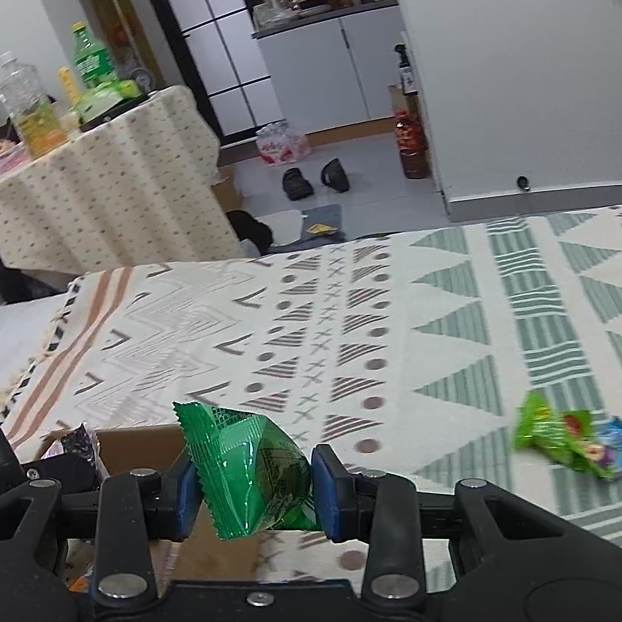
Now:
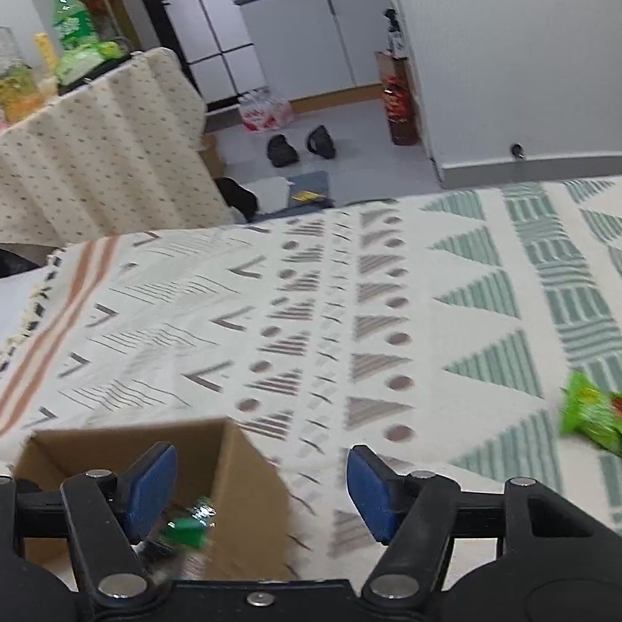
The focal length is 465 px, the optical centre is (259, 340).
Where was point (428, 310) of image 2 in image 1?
[406, 338]
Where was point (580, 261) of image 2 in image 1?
[553, 291]
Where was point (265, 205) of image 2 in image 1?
[279, 237]
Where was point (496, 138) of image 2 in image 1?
[502, 170]
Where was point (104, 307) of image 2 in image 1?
[118, 332]
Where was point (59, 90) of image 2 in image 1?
[81, 127]
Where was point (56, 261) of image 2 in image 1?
[76, 288]
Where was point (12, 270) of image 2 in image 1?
[33, 295]
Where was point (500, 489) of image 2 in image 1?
[451, 490]
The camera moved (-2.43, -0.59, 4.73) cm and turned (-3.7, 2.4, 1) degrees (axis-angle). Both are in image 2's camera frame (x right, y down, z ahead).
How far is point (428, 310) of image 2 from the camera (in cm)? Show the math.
In image 1: (406, 338)
Lens distortion: too large to triangulate
Estimated depth ≈ 37.3 cm
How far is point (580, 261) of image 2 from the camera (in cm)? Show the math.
In image 1: (553, 291)
Lens distortion: too large to triangulate
Estimated depth ≈ 34.9 cm
